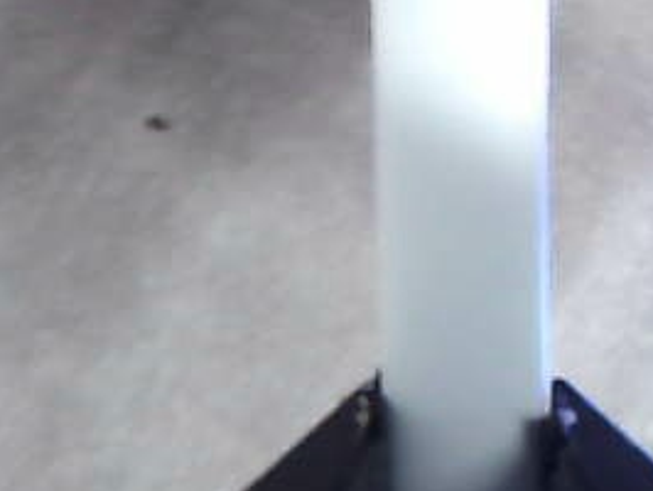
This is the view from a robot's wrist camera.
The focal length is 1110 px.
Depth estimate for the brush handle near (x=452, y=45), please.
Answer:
4.2 in
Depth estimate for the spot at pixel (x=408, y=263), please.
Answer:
4.4 in
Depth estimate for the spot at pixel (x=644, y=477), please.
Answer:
4.0 in
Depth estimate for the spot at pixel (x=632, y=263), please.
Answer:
9.6 in
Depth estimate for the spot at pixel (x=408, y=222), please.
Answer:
4.4 in
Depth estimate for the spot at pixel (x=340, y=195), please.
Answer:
10.1 in
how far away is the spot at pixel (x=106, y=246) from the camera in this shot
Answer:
10.7 in
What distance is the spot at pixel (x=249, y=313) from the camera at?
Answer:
10.5 in
